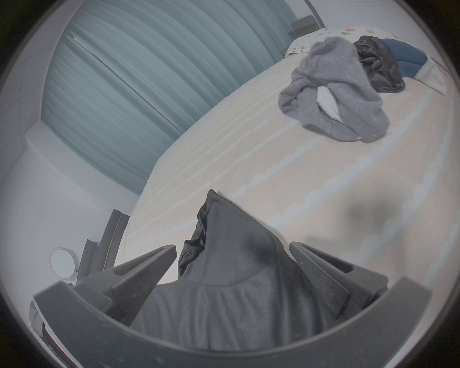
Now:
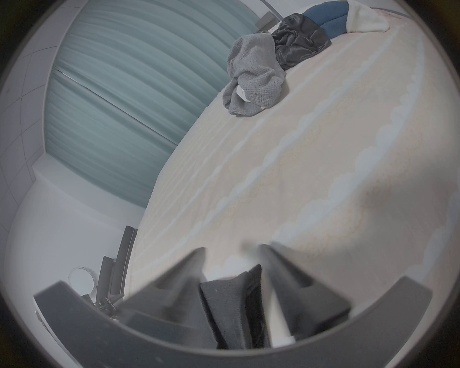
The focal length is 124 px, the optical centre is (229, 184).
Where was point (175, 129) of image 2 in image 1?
[183, 115]
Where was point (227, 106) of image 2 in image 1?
[284, 107]
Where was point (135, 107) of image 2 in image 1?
[143, 83]
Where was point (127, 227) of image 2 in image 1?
[114, 211]
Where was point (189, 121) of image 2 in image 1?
[200, 109]
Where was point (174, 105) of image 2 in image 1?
[188, 89]
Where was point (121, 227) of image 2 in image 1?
[109, 210]
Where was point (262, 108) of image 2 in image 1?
[358, 138]
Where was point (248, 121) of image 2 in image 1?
[335, 146]
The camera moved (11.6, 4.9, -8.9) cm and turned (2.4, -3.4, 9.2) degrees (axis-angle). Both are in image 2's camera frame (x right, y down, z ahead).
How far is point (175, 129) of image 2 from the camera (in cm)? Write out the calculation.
In image 1: (183, 115)
Lens distortion: too large to triangulate
Estimated depth ≈ 130.9 cm
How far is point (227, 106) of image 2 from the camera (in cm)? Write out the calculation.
In image 1: (284, 107)
Lens distortion: too large to triangulate
Estimated depth ≈ 32.6 cm
